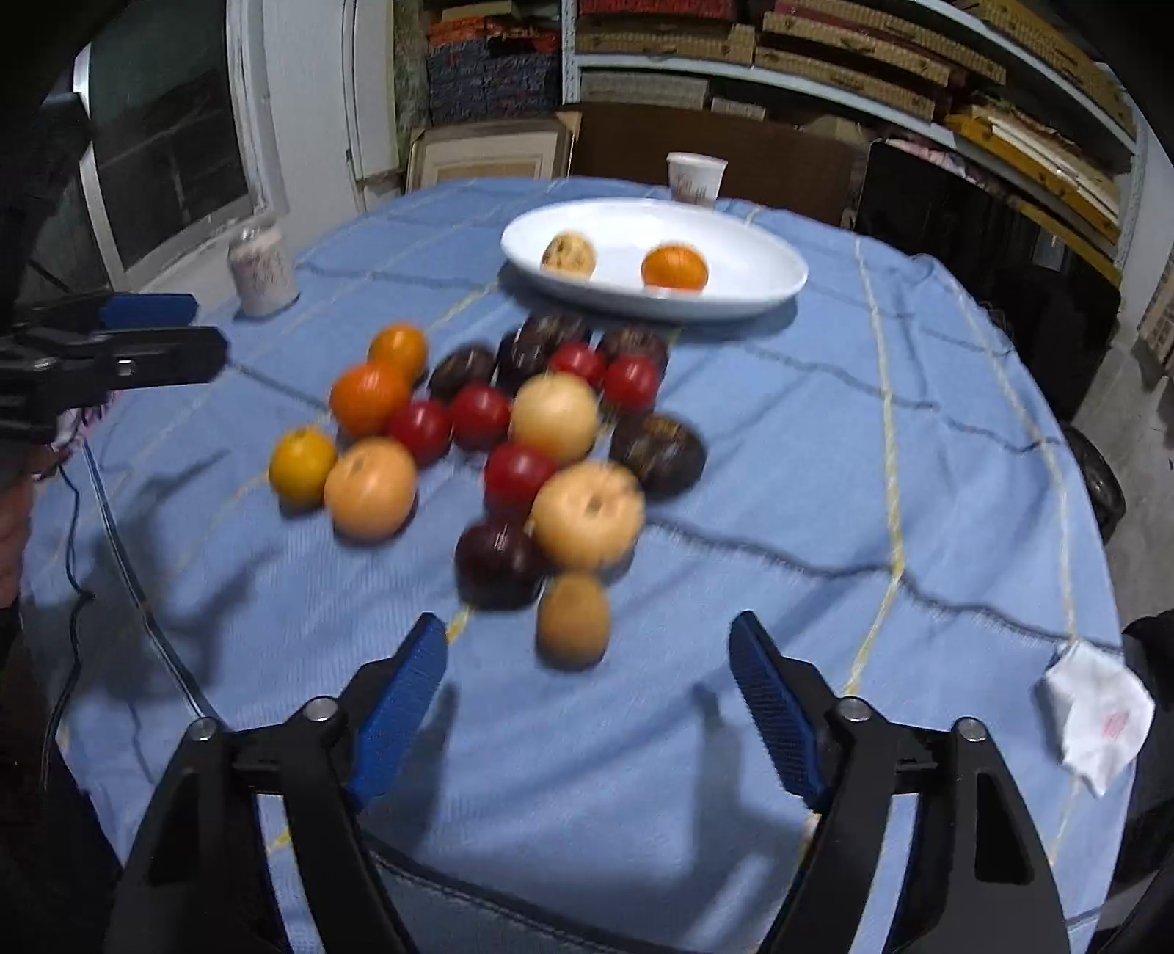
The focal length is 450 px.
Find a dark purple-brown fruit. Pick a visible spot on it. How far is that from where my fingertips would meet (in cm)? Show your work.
Where the fingertips would meet: pixel (593, 624), depth ≈ 12.9 cm
Dark purple-brown fruit: pixel (503, 568), depth ≈ 15.2 cm
Ahead = object depth - fingertip depth = 15.2 - 12.9 = 2.3 cm
Right of the fingertips ≈ -3.1 cm
Down from the fingertips ≈ -1.3 cm
Straight-line distance = √(ahead² + right² + down²) = √(2.3² + (-3.1)² + (-1.3)²) = 4.1 cm
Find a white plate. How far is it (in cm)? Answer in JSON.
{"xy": [756, 269], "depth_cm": 34.6}
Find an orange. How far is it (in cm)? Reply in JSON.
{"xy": [670, 266], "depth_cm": 27.3}
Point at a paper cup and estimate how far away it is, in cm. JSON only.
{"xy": [695, 177], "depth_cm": 42.1}
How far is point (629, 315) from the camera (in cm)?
29.5
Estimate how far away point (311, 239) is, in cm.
110.6
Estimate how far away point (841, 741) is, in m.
0.06
